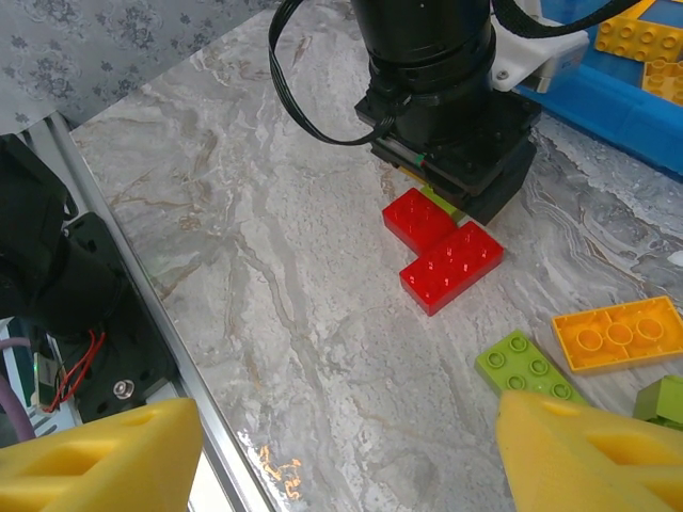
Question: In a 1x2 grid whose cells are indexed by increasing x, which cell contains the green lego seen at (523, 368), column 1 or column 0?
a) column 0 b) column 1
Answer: b) column 1

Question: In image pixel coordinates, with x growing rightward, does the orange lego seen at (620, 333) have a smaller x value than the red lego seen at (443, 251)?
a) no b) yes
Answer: a) no

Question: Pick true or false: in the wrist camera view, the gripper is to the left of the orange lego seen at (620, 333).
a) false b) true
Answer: b) true

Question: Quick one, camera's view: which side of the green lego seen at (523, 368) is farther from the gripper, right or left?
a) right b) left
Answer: a) right

